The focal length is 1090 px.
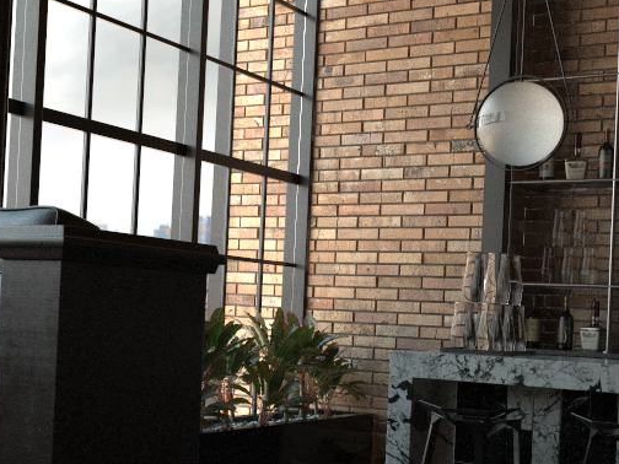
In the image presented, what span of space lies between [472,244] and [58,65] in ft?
8.57

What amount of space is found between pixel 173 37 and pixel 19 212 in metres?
3.81

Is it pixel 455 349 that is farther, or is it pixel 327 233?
pixel 327 233

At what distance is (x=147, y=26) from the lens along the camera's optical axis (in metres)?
5.54

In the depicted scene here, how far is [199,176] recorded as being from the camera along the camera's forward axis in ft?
19.0

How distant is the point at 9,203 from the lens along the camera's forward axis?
4.67m

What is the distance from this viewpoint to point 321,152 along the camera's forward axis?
684 centimetres

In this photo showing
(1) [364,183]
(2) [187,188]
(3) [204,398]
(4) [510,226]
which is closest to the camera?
(3) [204,398]

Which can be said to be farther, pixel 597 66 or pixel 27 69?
pixel 597 66

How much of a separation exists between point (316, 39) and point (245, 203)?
1.24 metres

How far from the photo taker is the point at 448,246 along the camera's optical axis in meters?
6.38

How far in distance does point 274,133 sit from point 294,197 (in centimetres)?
45

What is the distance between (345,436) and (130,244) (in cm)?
445

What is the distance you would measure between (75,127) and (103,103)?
261 millimetres

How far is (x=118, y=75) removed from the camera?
5333mm

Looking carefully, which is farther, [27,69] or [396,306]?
[396,306]

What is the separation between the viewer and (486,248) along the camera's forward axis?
6253 mm

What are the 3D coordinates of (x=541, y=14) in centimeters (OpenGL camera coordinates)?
(136, 129, -668)

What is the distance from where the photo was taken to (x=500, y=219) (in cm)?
623

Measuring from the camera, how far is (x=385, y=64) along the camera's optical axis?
6.69m

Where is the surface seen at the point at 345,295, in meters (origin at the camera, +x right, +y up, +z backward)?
(0.22, -0.39, -6.67)

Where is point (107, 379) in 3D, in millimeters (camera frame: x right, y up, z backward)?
(-357, -262, -1897)

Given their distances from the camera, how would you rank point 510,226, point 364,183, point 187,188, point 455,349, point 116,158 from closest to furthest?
point 455,349, point 116,158, point 187,188, point 510,226, point 364,183
